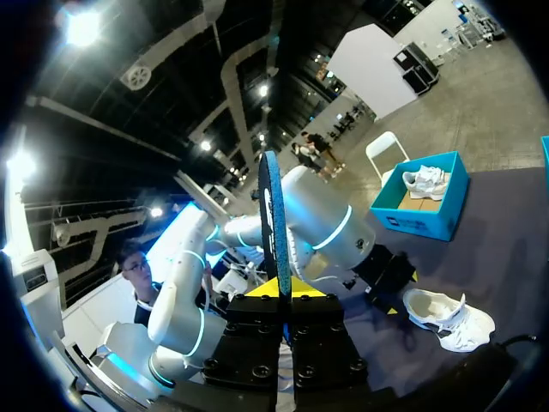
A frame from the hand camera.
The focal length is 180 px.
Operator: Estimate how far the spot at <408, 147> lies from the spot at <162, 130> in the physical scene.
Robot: 6.18 meters
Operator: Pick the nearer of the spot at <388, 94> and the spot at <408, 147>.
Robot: the spot at <408, 147>
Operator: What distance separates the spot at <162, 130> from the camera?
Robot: 4.05 meters
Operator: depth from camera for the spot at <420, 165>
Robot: 0.62 meters
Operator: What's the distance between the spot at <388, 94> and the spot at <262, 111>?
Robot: 4.97 meters
